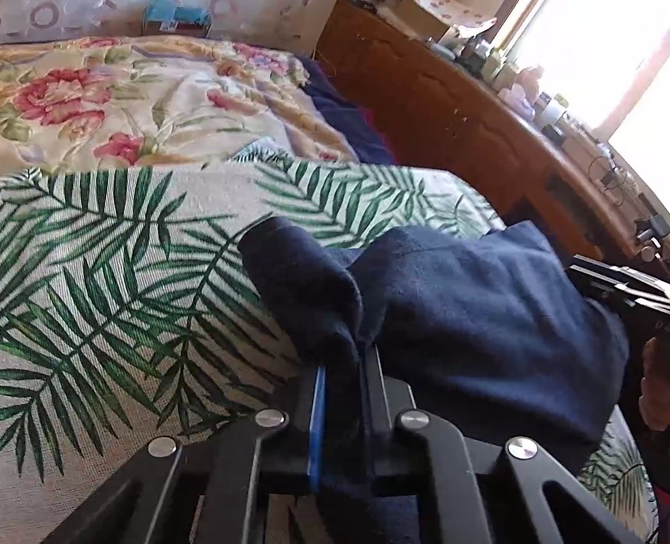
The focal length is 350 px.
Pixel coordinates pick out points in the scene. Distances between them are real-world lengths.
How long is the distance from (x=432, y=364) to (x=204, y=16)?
5.685ft

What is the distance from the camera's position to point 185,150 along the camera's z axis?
55.7 cm

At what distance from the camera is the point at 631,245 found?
825 mm

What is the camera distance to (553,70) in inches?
47.18

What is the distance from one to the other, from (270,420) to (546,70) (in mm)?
1813

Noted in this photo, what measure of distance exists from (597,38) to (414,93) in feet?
3.16

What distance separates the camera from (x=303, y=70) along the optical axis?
1.01 meters

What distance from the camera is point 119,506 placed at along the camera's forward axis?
49 mm

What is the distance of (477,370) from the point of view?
0.13 meters

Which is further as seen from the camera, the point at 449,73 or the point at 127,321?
the point at 449,73

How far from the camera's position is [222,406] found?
0.12 meters

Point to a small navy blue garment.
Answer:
[483, 316]

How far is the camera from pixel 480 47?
129.7 centimetres

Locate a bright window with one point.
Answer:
(664, 54)

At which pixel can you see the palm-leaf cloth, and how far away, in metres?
(68, 282), 0.117 metres

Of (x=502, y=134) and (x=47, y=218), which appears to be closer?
(x=47, y=218)

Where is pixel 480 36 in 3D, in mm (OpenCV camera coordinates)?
(702, -1149, 1324)

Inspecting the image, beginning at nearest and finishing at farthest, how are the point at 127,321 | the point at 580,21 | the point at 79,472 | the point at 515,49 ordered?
the point at 79,472
the point at 127,321
the point at 580,21
the point at 515,49

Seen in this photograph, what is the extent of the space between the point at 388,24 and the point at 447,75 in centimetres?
44.9

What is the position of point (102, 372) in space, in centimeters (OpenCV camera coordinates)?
(-8.6, 3.8, 10.6)
